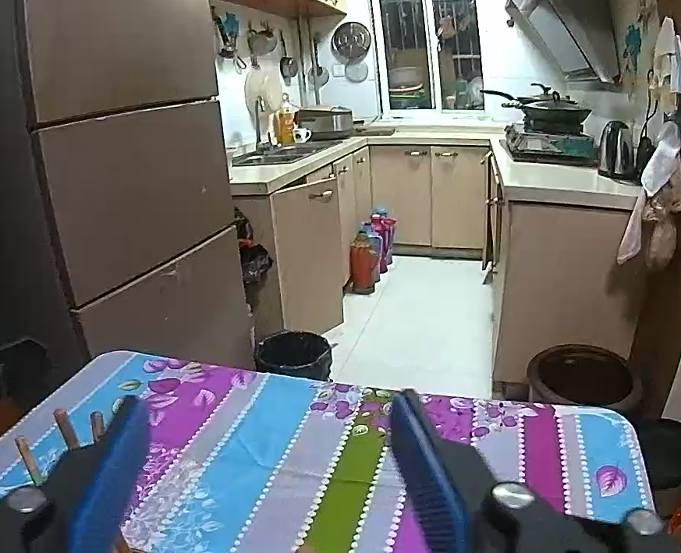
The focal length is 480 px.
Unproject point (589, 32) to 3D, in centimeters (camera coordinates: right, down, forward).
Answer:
(108.0, -100.8, 162.2)

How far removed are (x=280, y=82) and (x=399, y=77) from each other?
0.915 meters

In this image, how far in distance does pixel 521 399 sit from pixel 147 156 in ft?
4.980

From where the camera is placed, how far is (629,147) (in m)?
1.486

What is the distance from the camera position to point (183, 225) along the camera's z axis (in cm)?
107.2

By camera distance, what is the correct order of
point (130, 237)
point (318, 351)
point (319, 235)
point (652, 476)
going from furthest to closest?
point (319, 235) > point (318, 351) > point (652, 476) > point (130, 237)

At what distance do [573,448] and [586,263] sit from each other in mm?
1116

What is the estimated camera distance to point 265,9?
8.473 feet

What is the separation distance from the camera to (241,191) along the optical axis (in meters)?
1.691

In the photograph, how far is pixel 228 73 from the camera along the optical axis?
2.330 meters

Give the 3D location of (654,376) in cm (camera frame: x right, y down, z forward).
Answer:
(102.5, 30.4, 127.3)

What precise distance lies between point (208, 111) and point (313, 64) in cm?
238.3

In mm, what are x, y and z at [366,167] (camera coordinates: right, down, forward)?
(168, -670, 2905)

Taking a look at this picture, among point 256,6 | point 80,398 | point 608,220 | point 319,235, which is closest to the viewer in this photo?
point 80,398

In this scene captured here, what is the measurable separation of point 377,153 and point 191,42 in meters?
2.048

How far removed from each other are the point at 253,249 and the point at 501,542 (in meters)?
1.733

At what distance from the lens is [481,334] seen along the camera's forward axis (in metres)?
2.177

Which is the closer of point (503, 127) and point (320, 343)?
point (320, 343)

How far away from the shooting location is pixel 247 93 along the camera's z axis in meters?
2.528

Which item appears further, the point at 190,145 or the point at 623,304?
the point at 623,304

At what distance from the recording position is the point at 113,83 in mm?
813

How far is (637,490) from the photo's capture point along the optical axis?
397mm

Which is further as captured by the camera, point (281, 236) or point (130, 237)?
point (281, 236)
